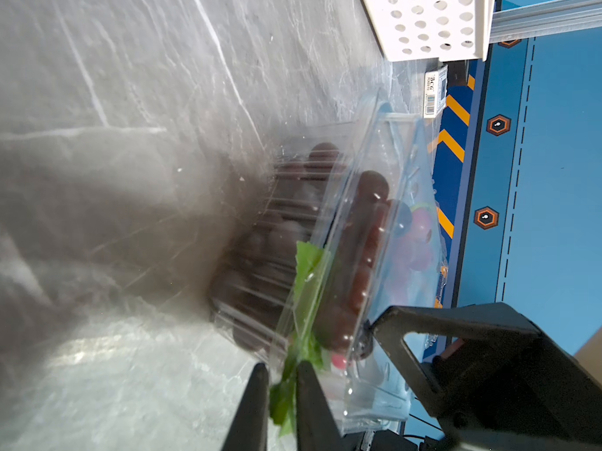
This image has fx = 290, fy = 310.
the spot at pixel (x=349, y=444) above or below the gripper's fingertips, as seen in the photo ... Below.
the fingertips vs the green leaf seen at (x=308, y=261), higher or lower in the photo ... Lower.
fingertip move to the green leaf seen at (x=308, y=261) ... Right 9 mm, up 22 mm, forward 29 mm.
